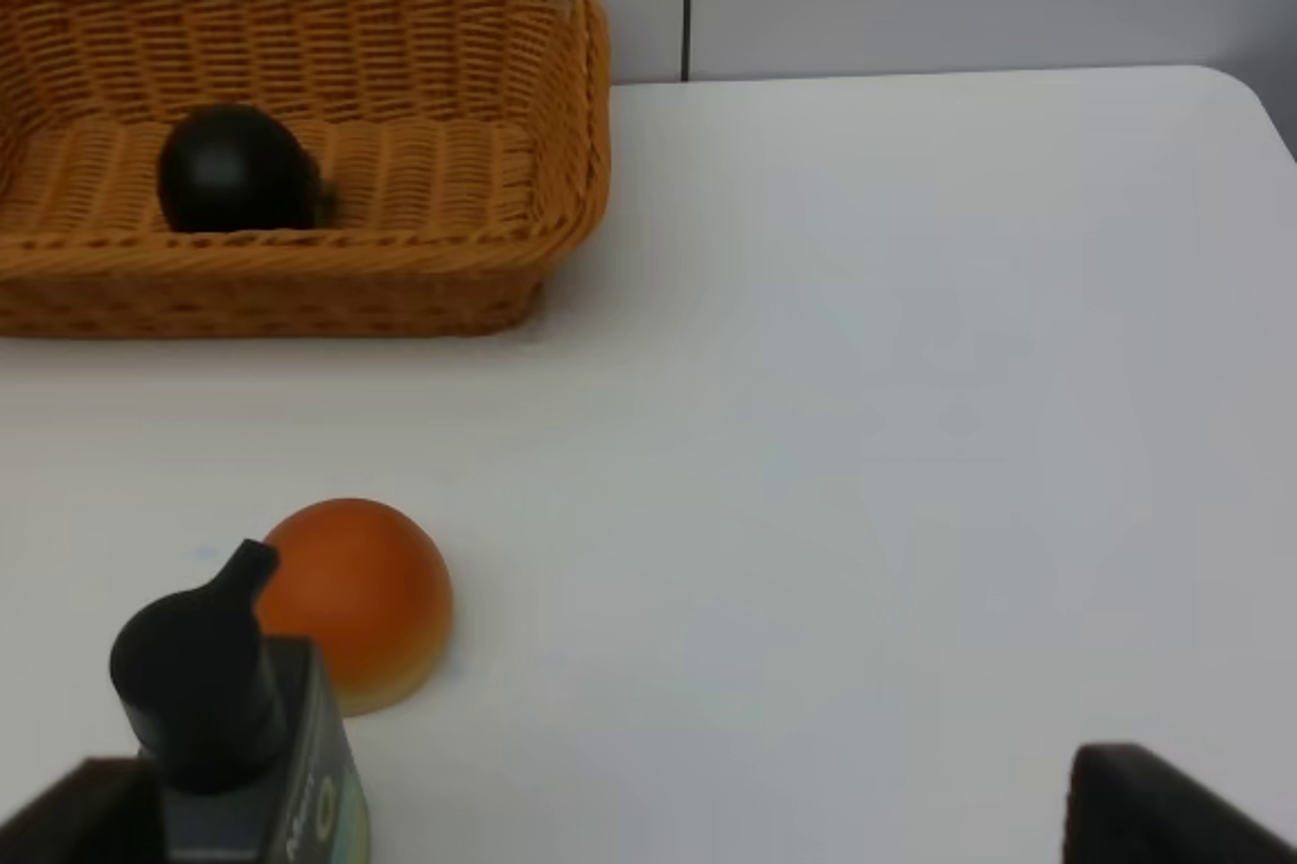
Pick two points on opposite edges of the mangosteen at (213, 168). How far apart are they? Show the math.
Real span ≈ 6.0 cm
Edge pixels: (158, 171), (314, 164)
Span in pixels = sqrt((314 - 158)^2 + (171 - 164)^2) = 156 px
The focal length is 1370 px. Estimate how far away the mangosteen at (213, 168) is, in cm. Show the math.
Depth = focal length * real span / span in pixels = 1370 * 6.0 / 156 = 52.7 cm
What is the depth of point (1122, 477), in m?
0.497
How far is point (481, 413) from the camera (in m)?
0.521
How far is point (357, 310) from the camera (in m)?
0.527
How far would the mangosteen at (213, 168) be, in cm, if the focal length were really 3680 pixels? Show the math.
Depth = focal length * real span / span in pixels = 3680 * 6.0 / 156 = 141.5 cm
